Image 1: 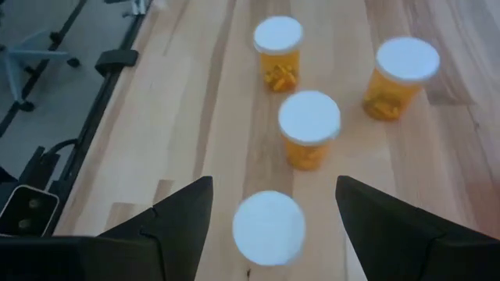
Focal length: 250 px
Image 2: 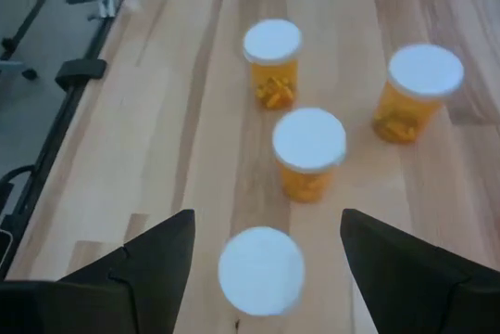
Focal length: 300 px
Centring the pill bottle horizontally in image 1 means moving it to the left.
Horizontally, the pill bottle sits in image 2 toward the right.
